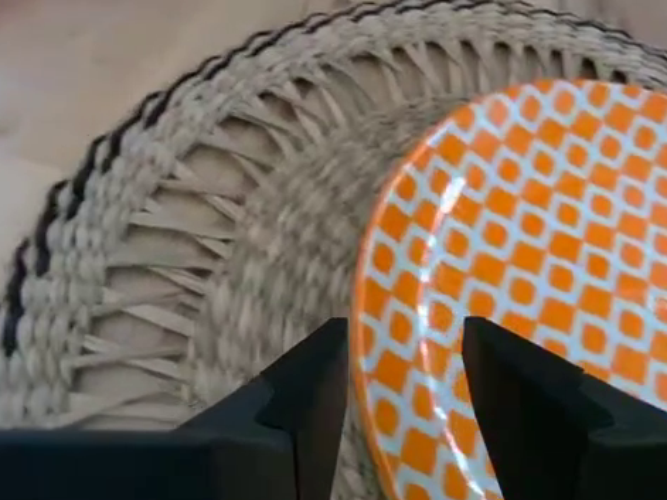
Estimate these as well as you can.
Robot, how far are your fingertips from the orange-patterned plate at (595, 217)? [centimetres]
Answer: 11.3 centimetres
